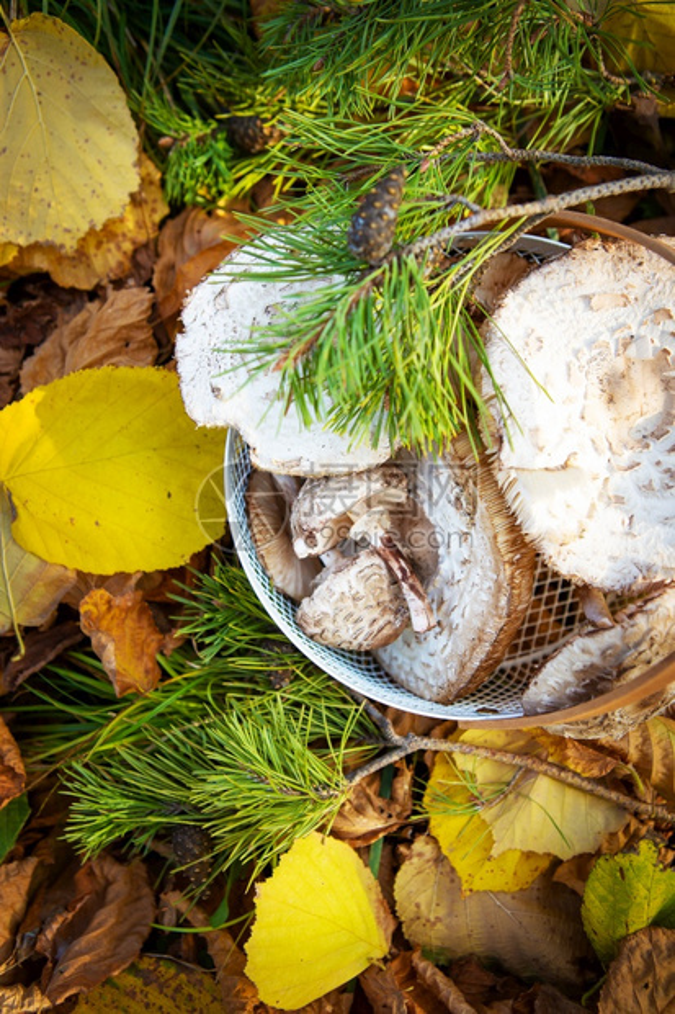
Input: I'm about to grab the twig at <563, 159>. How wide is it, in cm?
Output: 0.4
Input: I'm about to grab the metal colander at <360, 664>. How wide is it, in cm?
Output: 25.3
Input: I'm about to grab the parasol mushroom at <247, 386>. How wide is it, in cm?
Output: 10.0
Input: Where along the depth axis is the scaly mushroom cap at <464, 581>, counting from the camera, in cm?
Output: 54.2
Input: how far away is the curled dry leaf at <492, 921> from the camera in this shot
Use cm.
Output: 62.4
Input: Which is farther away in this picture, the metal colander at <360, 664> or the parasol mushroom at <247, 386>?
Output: metal colander
